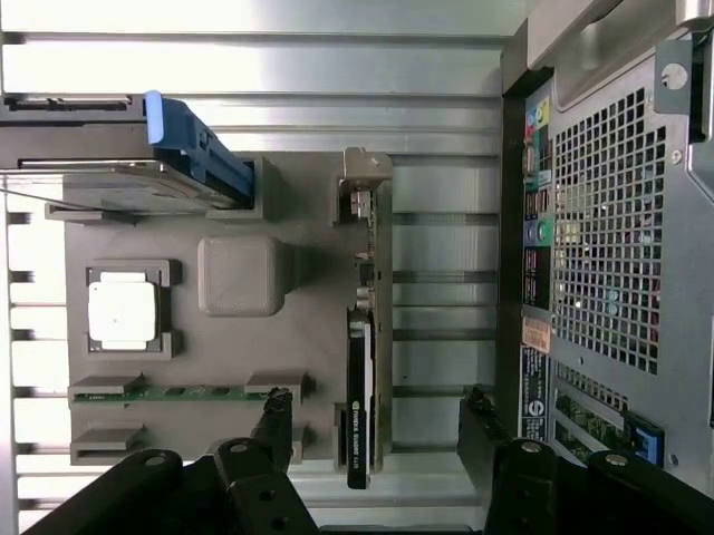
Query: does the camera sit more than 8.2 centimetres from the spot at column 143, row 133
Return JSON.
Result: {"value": true}
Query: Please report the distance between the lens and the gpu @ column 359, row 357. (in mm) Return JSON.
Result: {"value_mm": 221}
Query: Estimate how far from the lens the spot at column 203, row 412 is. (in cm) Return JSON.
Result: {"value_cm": 29.1}
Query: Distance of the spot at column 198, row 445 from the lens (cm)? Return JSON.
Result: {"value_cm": 29.5}
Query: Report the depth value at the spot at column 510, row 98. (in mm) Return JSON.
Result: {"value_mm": 279}
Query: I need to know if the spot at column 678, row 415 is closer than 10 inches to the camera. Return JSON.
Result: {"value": true}
